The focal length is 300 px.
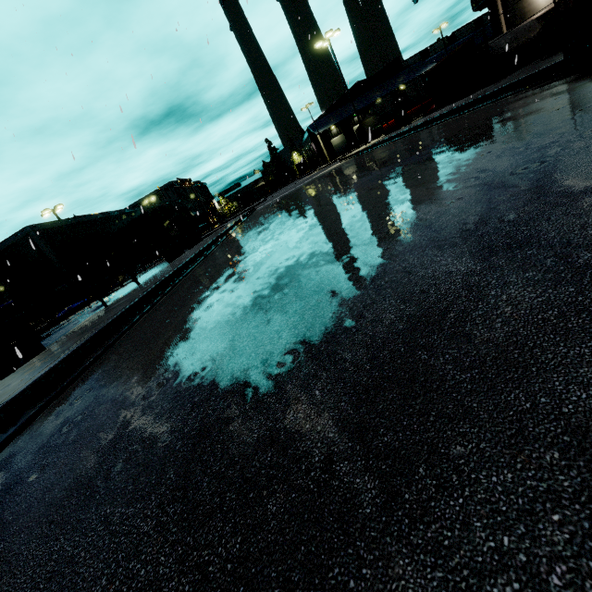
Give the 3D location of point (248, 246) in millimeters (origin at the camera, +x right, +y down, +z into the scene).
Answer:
(-1246, -1294, 7742)

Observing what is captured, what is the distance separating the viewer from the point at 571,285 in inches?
49.0

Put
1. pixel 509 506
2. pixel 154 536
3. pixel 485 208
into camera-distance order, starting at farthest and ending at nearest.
pixel 485 208 → pixel 154 536 → pixel 509 506

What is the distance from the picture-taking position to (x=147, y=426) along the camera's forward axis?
1.97 m

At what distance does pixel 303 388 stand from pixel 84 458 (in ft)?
5.54

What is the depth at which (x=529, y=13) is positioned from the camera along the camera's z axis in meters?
18.6

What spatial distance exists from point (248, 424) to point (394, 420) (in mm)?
743

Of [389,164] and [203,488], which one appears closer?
[203,488]

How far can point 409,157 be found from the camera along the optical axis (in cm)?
743

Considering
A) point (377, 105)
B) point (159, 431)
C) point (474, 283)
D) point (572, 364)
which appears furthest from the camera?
point (377, 105)

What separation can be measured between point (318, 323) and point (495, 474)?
1352mm

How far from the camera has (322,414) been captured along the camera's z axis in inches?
51.1

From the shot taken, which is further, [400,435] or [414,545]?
[400,435]

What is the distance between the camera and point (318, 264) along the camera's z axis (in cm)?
329

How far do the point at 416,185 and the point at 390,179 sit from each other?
171 centimetres

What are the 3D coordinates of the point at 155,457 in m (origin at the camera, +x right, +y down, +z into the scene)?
(-0.77, 0.89, 1.63)

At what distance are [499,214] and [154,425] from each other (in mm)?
2827

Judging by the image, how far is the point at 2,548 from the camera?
1585 millimetres

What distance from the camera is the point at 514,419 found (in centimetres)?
90

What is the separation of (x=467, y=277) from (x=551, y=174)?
1492 mm

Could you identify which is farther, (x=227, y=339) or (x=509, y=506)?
(x=227, y=339)

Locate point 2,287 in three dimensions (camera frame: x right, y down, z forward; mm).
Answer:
(-10961, -328, 11047)

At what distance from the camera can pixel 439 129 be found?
32.1ft
